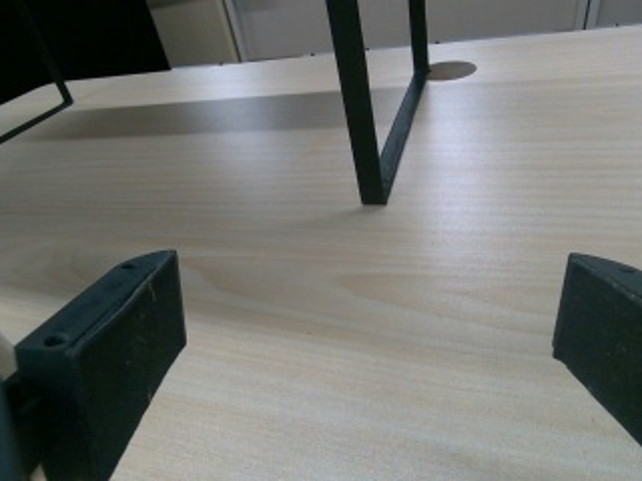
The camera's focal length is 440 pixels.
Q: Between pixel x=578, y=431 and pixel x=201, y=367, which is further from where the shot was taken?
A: Pixel x=201, y=367 is further.
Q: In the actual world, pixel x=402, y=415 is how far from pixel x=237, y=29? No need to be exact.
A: The distance is about 150 cm.
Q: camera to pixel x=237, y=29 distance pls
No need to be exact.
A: It's roughly 139 cm from the lens.
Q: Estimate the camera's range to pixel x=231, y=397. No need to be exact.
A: I'd say 13 cm.
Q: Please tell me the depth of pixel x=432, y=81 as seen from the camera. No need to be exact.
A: Around 30 cm.
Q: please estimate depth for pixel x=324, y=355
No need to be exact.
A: I'd estimate 13 cm.
